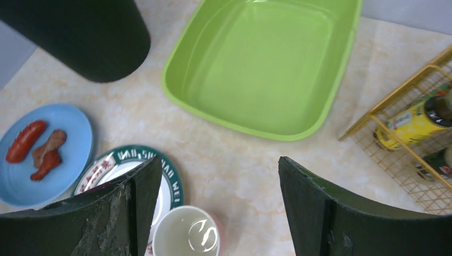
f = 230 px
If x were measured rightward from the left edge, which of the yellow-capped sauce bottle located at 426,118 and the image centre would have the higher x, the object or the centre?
The object.

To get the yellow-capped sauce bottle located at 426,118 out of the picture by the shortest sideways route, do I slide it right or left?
Right.

